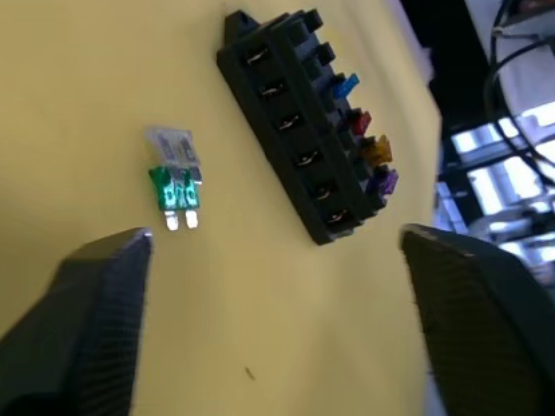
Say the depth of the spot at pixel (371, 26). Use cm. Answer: 45.2 cm
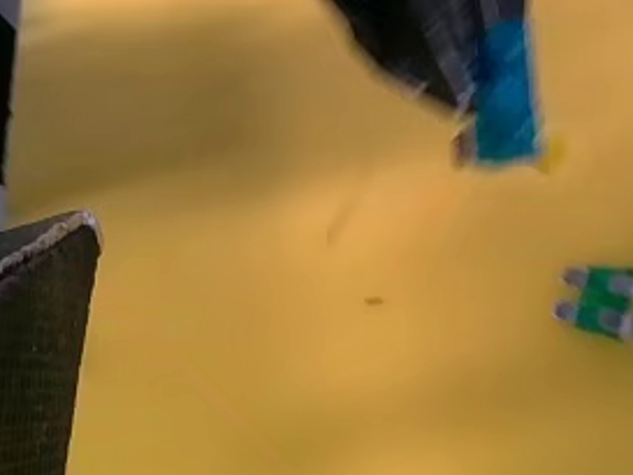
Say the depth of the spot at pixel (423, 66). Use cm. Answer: 12.8 cm
